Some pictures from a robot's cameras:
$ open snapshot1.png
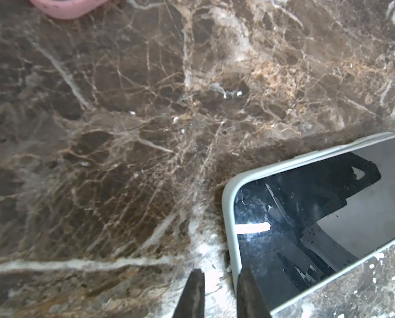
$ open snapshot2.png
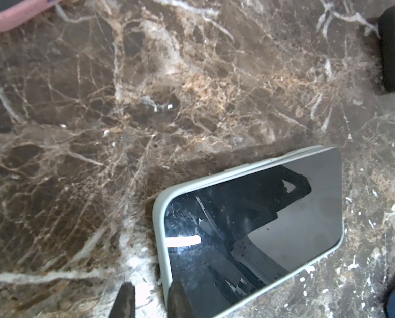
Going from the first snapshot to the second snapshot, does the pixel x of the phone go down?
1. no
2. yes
2.
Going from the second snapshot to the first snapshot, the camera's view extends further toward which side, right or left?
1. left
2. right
1.
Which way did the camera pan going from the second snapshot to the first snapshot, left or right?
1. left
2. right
1.
